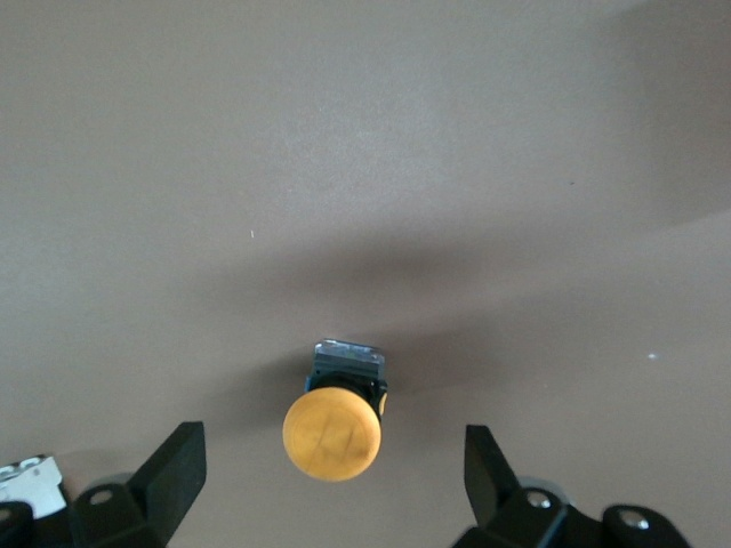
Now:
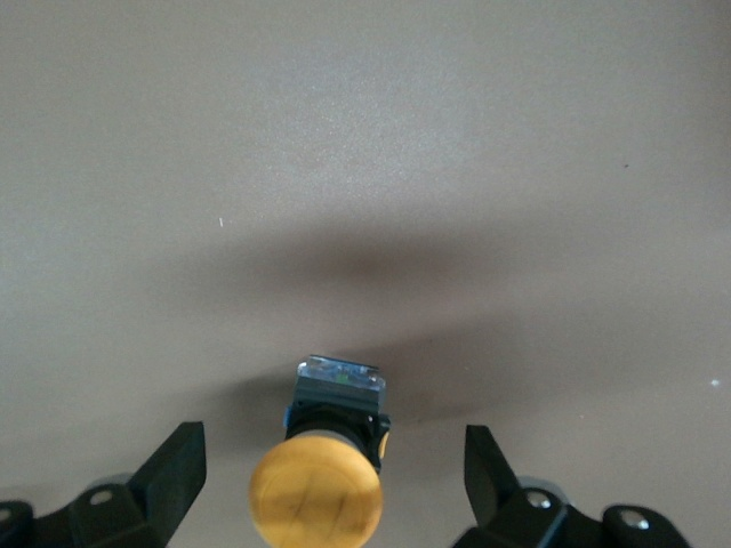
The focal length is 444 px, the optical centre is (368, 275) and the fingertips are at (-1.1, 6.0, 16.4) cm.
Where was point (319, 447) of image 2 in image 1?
[334, 394]
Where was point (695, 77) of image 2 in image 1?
[622, 113]
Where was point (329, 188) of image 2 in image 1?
[337, 206]
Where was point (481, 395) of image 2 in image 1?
[464, 371]
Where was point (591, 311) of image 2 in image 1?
[550, 300]
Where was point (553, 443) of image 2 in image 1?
[524, 409]
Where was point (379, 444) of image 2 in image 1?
[379, 402]
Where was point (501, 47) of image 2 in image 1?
[470, 93]
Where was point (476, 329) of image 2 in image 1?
[458, 317]
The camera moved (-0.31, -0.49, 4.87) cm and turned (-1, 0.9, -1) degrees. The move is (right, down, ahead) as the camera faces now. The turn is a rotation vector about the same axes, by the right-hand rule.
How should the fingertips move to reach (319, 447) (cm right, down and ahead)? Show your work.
Same point in image 1: (334, 394)
Lens distortion: small
With the camera's turn undone = (334, 394) rotated by (1, -0.9, 1) degrees = (325, 385)
Shift in y = 385 - 447 = -62 px
Pixels from centre = 385 - 275 = 110 px
Depth = (focal length * move down - pixels from centre * move ahead) / shift = (444 * (-0.49) - 110 * 4.87) / (-62) = (-217.56 - 535.7) / (-62) = -753.26 / (-62) = 12.1 cm
Right of the camera = (x - centre x) * depth / focal length = (319 - 368) * 12.1 / 444 = -1.3 cm
Down from the camera = (y - centre y) * depth / focal length = (447 - 275) * 12.1 / 444 = 4.7 cm
Offset = (right, down, depth) - fingertips = (-1.3, 4.7, 12.1) - (-1.1, 6.0, 16.4) = (-0.2, -1.3, -4.3) cm
Between the fingers? maybe
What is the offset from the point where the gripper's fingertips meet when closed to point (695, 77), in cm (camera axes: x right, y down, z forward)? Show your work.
Same point in image 1: (622, 113)
Lens distortion: small
With the camera's turn undone = (622, 113) rotated by (1, -0.9, 1) degrees = (617, 110)
Shift in x = 617 - 695 = -78 px
Pixels from centre = 617 - 368 = 249 px
Depth = (focal length * move right - pixels from centre * move ahead) / shift = (444 * (-0.31) - 249 * 4.87) / (-78) = (-137.64 - 1212.63) / (-78) = -1350.27 / (-78) = 17.3 cm
Right of the camera ≈ 12.9 cm
Down from the camera ≈ -7.9 cm
Offset = (right, down, depth) - fingertips = (12.9, -7.9, 17.3) - (-1.1, 6.0, 16.4) = (14.0, -13.9, 0.9) cm
Between the fingers? no
